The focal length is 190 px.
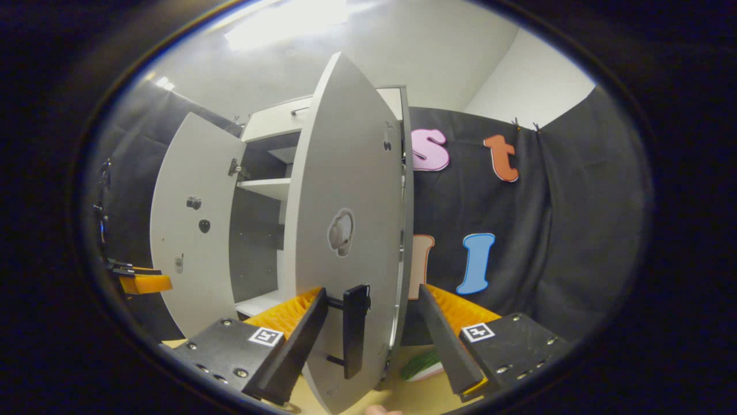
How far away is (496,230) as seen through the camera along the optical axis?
655 mm

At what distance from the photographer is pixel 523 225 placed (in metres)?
0.626

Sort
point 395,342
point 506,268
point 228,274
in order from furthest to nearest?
point 506,268
point 228,274
point 395,342

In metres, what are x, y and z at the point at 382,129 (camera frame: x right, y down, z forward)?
(0.023, -0.165, 0.299)

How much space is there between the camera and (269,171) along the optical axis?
0.628 meters

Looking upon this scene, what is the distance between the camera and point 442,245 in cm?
69.4

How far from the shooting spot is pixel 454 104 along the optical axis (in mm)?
1859

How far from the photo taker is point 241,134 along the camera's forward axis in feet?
1.593

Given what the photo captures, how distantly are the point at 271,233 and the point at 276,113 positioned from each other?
51.3cm

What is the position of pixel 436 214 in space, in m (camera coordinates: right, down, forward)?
(0.271, 0.014, 0.708)

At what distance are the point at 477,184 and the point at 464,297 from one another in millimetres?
570

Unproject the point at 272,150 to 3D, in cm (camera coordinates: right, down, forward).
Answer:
(-34.9, -25.2, 56.8)

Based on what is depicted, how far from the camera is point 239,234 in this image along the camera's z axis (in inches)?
19.63

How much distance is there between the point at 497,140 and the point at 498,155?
101 mm

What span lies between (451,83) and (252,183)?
2.250 metres

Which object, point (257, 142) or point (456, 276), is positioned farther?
point (456, 276)

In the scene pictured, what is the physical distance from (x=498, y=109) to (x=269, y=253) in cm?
218.5

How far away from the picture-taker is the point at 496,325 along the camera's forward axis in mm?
61

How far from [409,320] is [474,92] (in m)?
2.603

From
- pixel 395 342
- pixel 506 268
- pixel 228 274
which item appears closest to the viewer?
pixel 395 342

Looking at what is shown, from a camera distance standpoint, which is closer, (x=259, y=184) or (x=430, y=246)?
(x=259, y=184)

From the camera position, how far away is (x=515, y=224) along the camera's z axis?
0.638m

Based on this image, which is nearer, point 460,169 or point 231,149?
point 231,149
